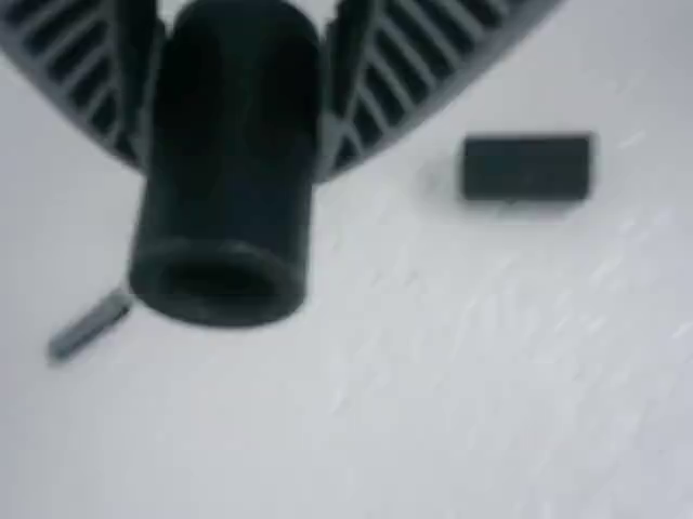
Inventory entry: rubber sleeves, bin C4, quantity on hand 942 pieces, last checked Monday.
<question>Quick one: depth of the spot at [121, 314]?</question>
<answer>0.257 metres</answer>
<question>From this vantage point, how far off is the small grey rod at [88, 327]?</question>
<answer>0.254 metres</answer>
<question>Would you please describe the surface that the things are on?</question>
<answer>They are on a plain, whitish surface with some faint shiny marks.</answer>
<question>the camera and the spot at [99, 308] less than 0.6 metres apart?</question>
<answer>Yes</answer>
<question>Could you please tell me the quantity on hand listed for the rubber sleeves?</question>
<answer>942 pieces</answer>
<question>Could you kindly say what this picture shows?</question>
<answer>A hollow black cylinder is seen between two ribbed gripper fingers, above a pale surface with a dark rectangular block and a small grey rod on it.</answer>
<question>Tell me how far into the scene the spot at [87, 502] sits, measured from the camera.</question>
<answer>0.266 metres</answer>
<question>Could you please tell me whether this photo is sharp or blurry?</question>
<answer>It is blurry.</answer>
